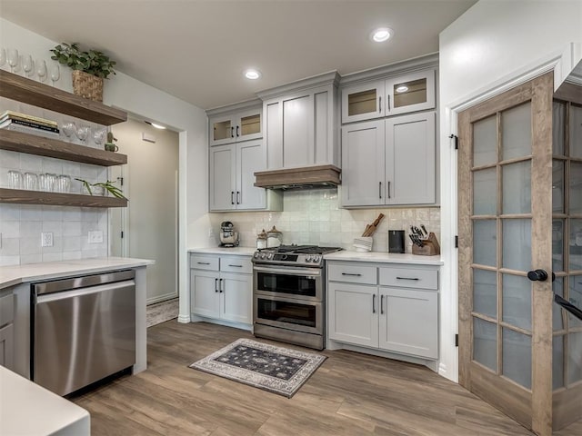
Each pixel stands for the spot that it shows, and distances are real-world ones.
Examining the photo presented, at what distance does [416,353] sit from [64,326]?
263 cm

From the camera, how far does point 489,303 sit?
2.16 m

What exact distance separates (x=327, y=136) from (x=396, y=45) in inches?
39.3

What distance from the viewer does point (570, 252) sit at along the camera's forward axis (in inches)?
70.6

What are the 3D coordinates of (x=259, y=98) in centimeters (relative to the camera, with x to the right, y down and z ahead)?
(-37, -142, 377)

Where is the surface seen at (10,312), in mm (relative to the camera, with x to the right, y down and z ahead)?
(-1601, 537, 1809)

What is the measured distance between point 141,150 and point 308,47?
3.01m

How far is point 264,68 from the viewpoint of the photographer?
3115 millimetres

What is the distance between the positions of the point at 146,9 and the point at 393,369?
11.1ft

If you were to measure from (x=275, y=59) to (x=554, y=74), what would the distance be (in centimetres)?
211

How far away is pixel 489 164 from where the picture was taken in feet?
7.03

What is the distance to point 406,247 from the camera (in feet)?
10.8

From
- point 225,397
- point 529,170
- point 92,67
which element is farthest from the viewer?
point 92,67

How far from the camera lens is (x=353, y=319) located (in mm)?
2932

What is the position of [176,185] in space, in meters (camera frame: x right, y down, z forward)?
(-1.89, -0.54, 5.25)

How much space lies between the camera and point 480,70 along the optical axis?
2.16 metres

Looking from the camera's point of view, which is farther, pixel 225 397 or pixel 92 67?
pixel 92 67

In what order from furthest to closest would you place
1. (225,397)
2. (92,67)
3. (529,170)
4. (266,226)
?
(266,226), (92,67), (225,397), (529,170)

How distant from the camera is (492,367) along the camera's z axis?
2129 millimetres

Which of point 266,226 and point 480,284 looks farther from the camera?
point 266,226

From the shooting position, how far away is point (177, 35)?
8.45ft

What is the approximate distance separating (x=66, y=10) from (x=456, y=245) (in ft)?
10.9

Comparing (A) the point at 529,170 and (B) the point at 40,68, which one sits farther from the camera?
(B) the point at 40,68
